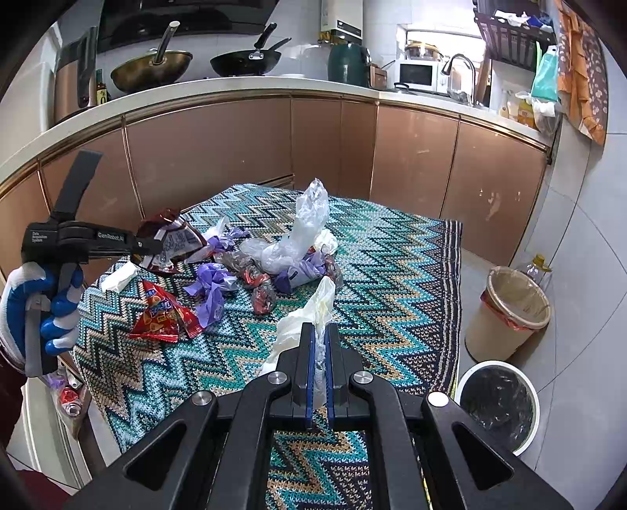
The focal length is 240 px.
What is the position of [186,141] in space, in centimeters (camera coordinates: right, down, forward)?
(-37.1, -34.9, 53.2)

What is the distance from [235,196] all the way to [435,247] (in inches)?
19.21

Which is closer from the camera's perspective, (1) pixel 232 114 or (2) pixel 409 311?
(2) pixel 409 311

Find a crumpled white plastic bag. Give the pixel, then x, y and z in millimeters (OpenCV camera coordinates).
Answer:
[309,314], at (-6, 25, 130)

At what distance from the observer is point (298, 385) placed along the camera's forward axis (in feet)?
0.244

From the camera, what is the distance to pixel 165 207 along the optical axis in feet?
1.895

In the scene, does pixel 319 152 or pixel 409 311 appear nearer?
pixel 409 311

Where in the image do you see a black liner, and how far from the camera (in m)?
(500, 399), 0.414 m

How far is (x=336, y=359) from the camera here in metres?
0.092

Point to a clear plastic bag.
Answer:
[301,232]

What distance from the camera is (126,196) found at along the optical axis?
468 millimetres

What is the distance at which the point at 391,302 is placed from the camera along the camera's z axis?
12.05 inches

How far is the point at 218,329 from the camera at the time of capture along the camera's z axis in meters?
0.266

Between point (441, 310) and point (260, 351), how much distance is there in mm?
232

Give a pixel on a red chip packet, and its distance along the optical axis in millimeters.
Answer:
[162,314], 237 millimeters

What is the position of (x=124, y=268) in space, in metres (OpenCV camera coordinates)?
(-0.339, 0.002, 0.320)

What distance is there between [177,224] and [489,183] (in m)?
1.190

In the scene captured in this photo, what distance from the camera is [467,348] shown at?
0.747 m

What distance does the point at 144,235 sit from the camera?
242mm

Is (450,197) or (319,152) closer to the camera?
(319,152)

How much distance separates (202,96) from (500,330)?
1.111 meters
